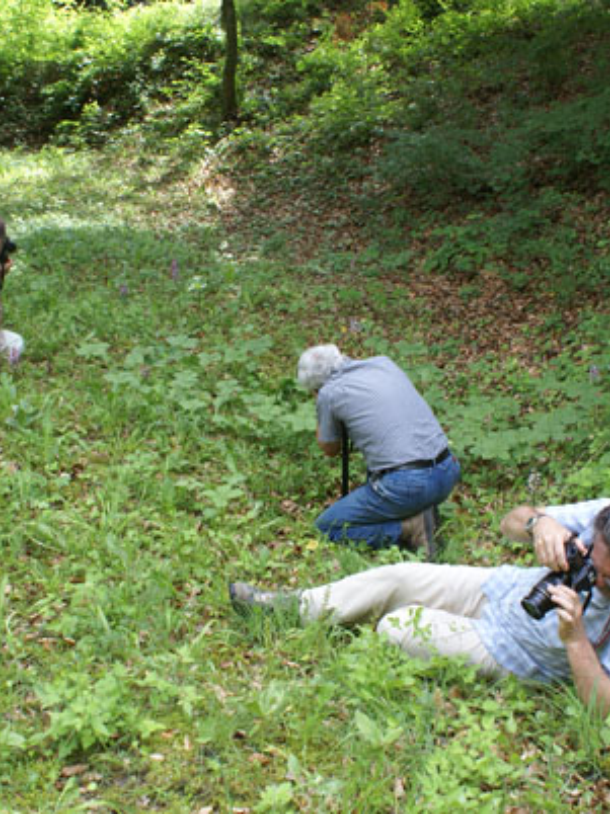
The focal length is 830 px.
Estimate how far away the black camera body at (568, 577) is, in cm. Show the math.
Opposite edges: (588, 548), (532, 618)
Actual size ≈ 34.6 cm
Size in pixels = √((588 - 532)² + (618 - 548)²) = 90 px
Depth = focal length · actual size / size in pixels = 830 · 34.6 / 90 = 319.1 cm
